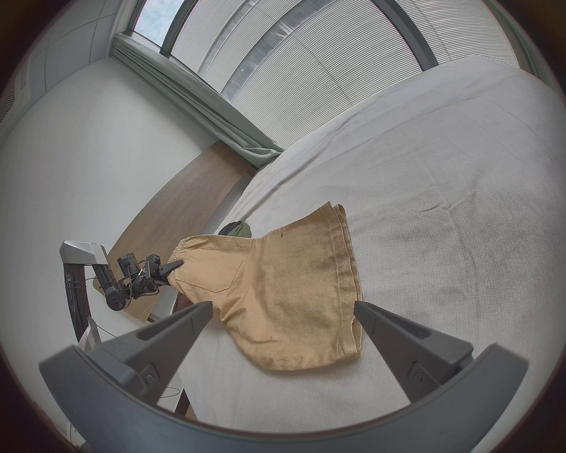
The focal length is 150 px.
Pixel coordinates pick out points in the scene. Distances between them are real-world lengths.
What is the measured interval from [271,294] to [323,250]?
0.118 metres

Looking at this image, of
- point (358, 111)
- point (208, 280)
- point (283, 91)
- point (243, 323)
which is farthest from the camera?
point (283, 91)

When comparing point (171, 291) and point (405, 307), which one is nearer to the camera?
point (405, 307)

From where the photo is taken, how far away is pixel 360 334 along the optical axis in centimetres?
12.4

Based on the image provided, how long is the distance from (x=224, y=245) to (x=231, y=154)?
1.171m

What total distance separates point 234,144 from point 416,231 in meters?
1.354

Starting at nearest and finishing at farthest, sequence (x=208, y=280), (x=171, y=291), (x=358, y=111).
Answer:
1. (x=208, y=280)
2. (x=358, y=111)
3. (x=171, y=291)

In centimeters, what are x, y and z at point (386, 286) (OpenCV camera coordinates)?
(11.5, 6.6, 14.1)

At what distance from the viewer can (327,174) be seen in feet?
1.306

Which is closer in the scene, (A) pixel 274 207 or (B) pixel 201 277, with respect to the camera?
(B) pixel 201 277

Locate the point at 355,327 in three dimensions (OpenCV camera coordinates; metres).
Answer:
(0.076, 0.106, 0.133)

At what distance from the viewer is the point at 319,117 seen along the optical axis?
3.136ft

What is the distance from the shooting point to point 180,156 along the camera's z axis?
39.80 inches

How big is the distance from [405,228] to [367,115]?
588 mm

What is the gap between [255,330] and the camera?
21.3 cm

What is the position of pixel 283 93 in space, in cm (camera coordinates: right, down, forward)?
(0.9, -96.1, 88.2)

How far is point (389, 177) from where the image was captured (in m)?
0.229

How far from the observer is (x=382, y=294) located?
140 mm

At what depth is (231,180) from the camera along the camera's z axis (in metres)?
1.223

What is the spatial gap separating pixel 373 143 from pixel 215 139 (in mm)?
1371

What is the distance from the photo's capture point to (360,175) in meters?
0.292

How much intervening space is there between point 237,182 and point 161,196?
2.001ft

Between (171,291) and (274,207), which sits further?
(171,291)
